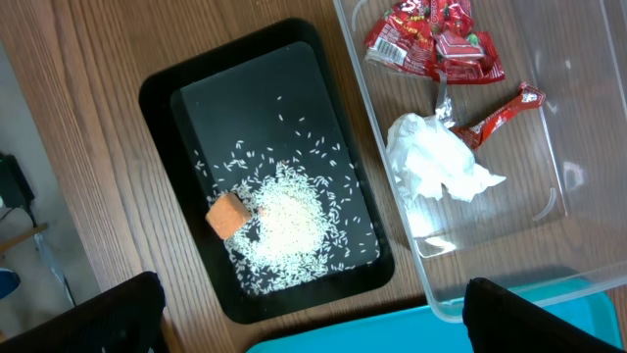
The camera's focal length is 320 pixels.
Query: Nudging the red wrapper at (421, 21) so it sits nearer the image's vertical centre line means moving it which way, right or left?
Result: Left.
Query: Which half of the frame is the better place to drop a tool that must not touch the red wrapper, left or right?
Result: Left.
